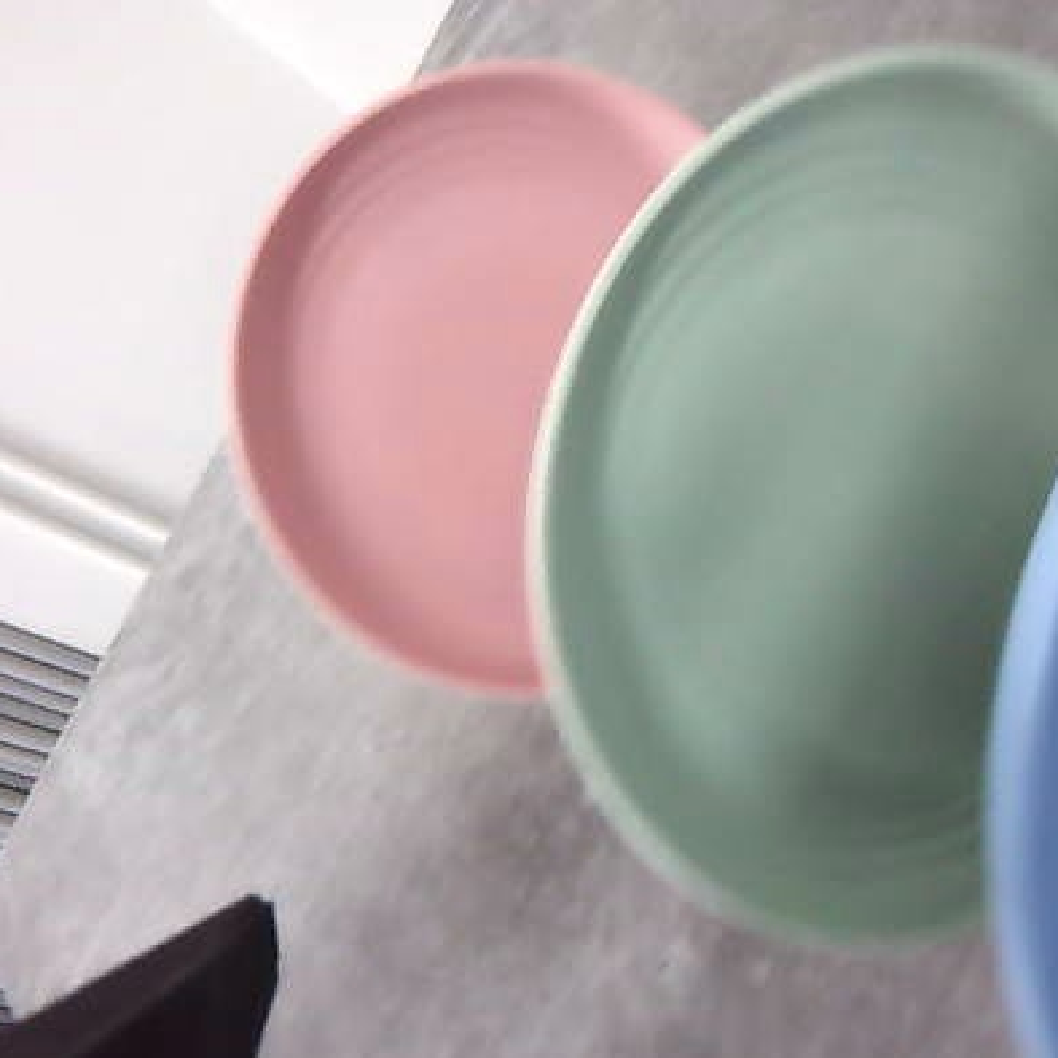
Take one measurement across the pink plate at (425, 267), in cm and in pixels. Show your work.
Real span ≈ 18.0 cm
Opposite edges: (351, 626), (515, 64)
Span in the image = √((515 - 351)² + (626 - 64)²) = 585 px
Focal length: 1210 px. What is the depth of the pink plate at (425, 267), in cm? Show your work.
Depth = focal length × real span / span in the image = 1210 × 18.0 / 585 = 37.2 cm
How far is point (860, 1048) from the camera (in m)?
0.355
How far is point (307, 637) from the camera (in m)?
0.654
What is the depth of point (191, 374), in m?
1.444
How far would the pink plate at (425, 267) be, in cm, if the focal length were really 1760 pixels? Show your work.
Depth = focal length × real span / span in the image = 1760 × 18.0 / 585 = 54.2 cm
